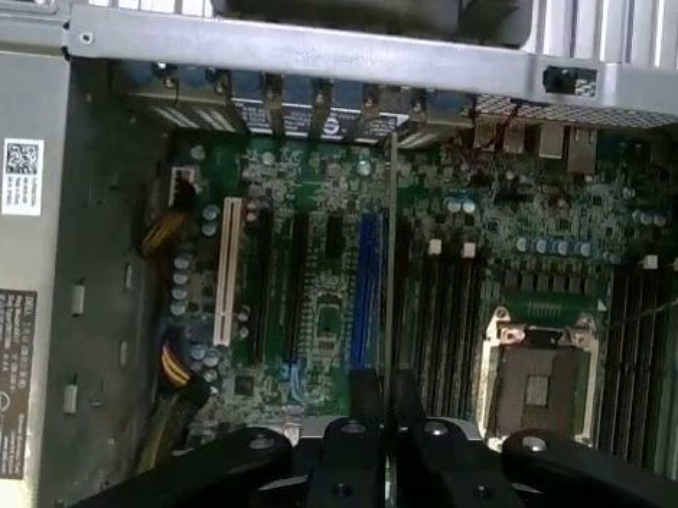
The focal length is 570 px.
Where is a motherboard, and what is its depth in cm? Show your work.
Pixel: (514, 228)
Edge pixels: (170, 282), (612, 281)
Apparent span = √((612 - 170)² + (282 - 281)²) = 442 px
True span ≈ 27.4 cm
Depth = focal length · true span / apparent span = 570 · 27.4 / 442 = 35.3 cm
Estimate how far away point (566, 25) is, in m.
0.380
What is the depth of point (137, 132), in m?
0.274
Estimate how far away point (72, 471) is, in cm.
22.6
